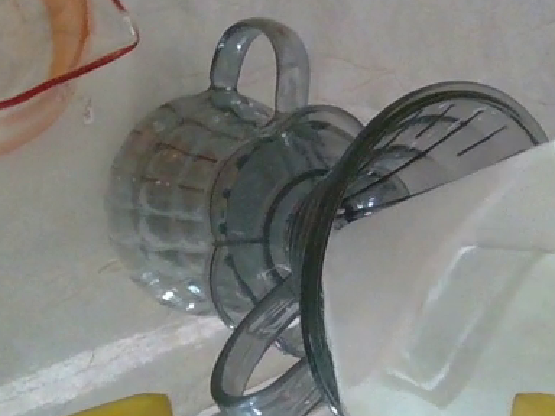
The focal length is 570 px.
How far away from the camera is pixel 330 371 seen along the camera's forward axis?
0.445ft

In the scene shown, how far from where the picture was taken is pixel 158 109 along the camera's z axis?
0.267m

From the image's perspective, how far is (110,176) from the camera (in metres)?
0.273

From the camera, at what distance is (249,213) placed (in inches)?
7.94

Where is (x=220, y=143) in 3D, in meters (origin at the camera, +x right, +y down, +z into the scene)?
(-0.022, -0.025, 0.227)

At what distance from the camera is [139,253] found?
255 mm

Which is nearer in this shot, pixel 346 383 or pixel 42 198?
pixel 346 383

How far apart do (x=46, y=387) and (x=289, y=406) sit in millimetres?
165

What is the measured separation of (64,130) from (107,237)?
53mm

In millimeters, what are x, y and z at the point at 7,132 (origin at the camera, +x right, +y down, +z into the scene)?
(-113, -32, 252)

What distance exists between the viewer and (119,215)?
26.2 centimetres

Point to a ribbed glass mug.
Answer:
(165,214)

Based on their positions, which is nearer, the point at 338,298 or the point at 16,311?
the point at 338,298

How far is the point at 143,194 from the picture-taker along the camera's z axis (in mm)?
243

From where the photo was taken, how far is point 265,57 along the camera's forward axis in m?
0.314

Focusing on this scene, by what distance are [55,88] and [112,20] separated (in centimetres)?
4.1

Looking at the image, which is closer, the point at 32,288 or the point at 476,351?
the point at 476,351

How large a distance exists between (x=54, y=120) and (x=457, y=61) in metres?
0.270
